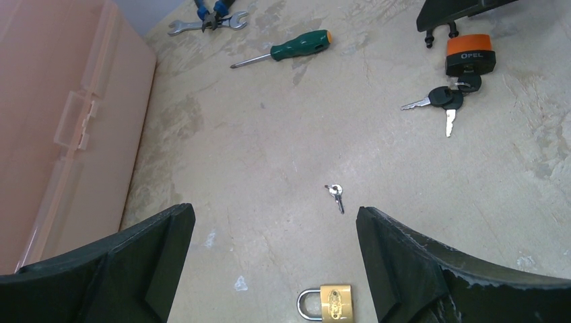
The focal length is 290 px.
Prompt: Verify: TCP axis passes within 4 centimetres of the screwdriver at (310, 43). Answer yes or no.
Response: no

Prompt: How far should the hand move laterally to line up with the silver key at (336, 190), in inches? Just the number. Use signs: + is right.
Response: +2.4

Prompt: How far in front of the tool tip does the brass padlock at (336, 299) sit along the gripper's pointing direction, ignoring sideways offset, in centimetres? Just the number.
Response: 0.9

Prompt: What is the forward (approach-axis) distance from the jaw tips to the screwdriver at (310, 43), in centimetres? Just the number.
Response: 29.9

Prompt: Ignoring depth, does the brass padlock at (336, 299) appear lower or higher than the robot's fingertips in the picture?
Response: lower

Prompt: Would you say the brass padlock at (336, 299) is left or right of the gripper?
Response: right

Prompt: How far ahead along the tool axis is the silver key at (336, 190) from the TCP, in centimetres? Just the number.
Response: 11.7

